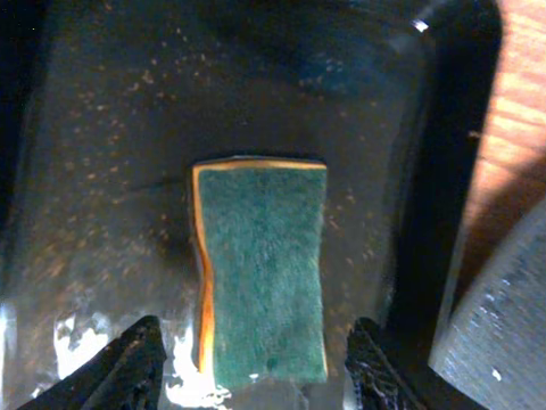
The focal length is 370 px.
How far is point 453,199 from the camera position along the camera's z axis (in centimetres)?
15.5

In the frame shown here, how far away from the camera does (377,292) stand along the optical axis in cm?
18.2

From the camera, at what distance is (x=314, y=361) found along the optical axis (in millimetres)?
150

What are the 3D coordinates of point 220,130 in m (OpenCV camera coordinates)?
(-0.024, -0.033, 0.165)

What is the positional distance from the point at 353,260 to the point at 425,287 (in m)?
0.034

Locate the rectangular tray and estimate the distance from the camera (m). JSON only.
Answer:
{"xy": [60, 171], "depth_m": 0.154}

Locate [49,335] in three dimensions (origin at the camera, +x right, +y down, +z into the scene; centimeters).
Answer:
(-9.8, 5.7, 15.6)

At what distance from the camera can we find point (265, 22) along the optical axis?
166mm

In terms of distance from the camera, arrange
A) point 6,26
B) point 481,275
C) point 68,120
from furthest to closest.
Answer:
point 481,275, point 68,120, point 6,26

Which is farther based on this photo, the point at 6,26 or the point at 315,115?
the point at 315,115

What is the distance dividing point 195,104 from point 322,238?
8.5cm

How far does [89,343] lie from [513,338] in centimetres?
21.0

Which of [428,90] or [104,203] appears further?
[428,90]

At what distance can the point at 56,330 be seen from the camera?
156 millimetres

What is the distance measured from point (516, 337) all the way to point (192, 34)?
22.0 centimetres

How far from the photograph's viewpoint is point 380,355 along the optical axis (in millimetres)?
76

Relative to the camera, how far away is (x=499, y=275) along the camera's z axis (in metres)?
0.192

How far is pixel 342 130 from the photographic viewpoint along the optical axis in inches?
6.90

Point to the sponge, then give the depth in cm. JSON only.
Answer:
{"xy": [263, 268], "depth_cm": 14.3}
